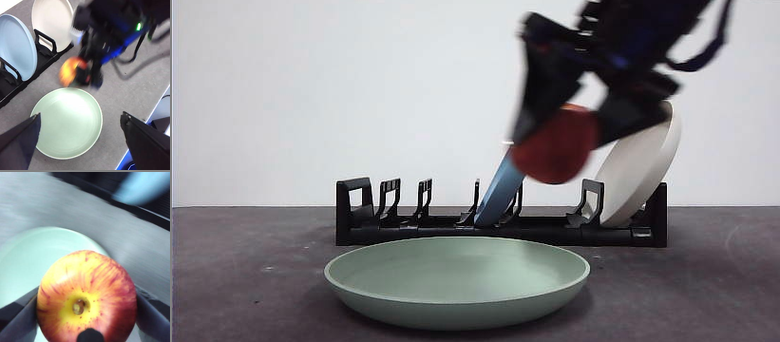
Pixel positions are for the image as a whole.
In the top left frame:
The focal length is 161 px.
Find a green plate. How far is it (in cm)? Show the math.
Location: (67, 122)
Edges: (61, 88), (74, 157)
Apparent span = √((74 - 61)² + (157 - 88)²) = 70 px
Actual span ≈ 19.9 cm
Depth = focal length · actual span / apparent span = 161 · 19.9 / 70 = 45.8 cm
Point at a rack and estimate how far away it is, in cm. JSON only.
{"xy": [4, 88], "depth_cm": 53.4}
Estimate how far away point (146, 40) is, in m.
0.612
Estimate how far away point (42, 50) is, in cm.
58.8
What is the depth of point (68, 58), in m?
0.595
